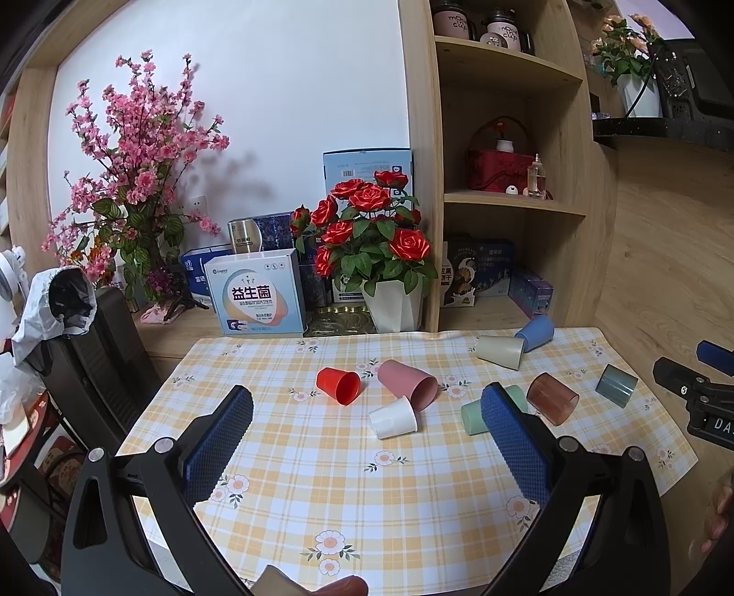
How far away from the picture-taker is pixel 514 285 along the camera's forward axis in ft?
2.898

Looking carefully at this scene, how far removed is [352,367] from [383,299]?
0.575ft

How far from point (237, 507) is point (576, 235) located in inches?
37.08

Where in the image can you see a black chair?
(92, 358)

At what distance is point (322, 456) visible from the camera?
40.1cm

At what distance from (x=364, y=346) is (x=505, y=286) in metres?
0.590

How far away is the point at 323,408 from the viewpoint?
503 millimetres

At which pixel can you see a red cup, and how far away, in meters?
(338, 385), 0.485 meters

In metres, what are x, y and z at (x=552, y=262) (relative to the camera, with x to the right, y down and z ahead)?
(0.578, -0.132, 0.727)

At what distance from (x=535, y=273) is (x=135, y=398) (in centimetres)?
137.0

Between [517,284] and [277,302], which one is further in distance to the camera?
[517,284]

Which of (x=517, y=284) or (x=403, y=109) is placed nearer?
(x=403, y=109)

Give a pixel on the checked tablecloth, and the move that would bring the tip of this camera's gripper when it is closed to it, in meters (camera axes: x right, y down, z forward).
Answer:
(321, 495), offset (-0.062, 0.240, 0.206)

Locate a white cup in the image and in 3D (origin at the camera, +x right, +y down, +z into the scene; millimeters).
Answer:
(393, 418), at (46, 180, 419)

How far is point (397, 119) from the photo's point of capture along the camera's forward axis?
0.774 metres

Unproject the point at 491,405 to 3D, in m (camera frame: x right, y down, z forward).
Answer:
(0.052, 0.041, 0.103)

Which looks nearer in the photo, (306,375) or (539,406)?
(539,406)

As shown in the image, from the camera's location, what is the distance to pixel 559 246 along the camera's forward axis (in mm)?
675

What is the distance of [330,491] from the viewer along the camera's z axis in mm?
344

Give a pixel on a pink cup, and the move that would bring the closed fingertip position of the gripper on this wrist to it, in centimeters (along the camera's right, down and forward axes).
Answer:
[408,383], offset (7.6, 10.0, 33.7)

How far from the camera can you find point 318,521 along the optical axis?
297mm

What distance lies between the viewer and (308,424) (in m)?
0.466
